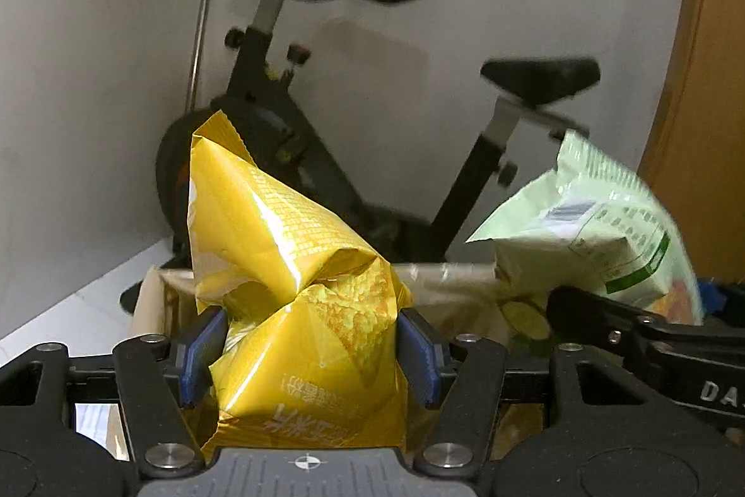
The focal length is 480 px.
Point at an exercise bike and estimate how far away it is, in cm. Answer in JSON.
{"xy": [281, 140], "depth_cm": 111.9}
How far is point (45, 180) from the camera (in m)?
1.079
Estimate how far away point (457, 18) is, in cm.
113.7
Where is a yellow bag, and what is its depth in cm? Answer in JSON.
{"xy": [306, 371], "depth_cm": 11.4}
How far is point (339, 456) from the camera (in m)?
0.062
